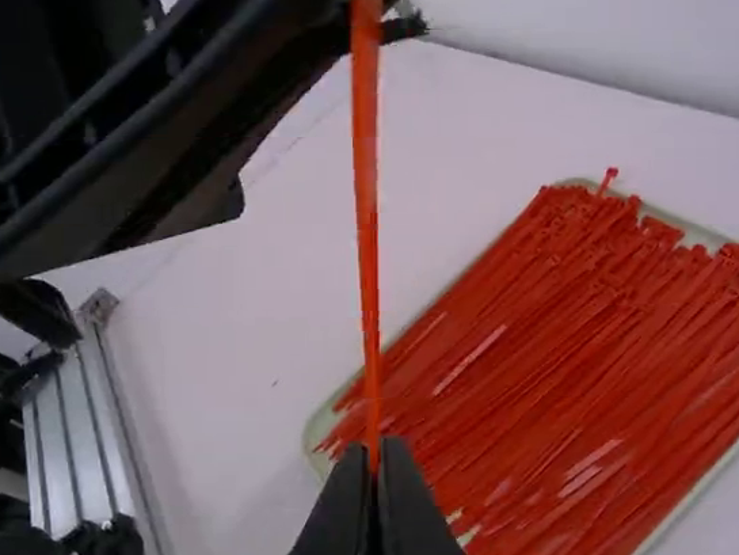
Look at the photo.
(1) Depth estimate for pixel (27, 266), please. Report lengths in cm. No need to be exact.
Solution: ~8 cm
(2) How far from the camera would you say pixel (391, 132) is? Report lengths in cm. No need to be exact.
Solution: ~73 cm
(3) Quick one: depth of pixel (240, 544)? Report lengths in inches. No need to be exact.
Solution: ~19 in
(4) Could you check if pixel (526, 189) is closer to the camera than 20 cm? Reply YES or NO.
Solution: NO
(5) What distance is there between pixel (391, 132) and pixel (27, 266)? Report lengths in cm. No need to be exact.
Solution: ~69 cm
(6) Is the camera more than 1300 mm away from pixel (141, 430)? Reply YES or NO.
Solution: NO
